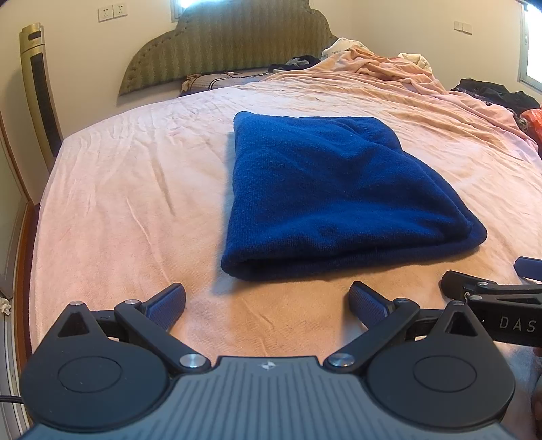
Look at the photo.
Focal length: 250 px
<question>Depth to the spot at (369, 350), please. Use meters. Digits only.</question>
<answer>0.063</answer>
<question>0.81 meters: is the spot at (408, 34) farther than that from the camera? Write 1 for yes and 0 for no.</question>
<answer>1</answer>
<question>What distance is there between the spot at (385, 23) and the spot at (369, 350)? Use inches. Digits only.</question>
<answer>108.6</answer>
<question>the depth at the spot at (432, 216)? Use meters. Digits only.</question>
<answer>0.163</answer>
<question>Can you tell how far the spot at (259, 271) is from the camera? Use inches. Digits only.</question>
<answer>5.7</answer>
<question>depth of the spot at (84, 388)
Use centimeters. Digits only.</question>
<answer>3.9</answer>
